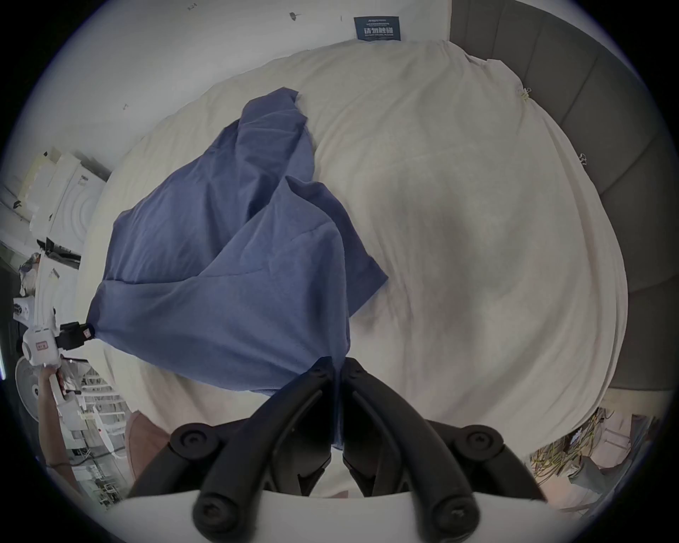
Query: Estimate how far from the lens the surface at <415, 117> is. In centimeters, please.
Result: Estimated at 21.5 cm.
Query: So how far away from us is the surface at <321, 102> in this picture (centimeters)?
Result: Close to 26.3 cm.
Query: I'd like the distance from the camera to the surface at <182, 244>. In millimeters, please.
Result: Close to 239 mm.
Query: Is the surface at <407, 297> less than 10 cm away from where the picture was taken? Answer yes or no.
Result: No
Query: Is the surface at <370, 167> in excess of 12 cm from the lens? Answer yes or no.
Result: Yes
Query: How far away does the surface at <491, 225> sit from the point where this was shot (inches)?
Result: Approximately 6.7 in.
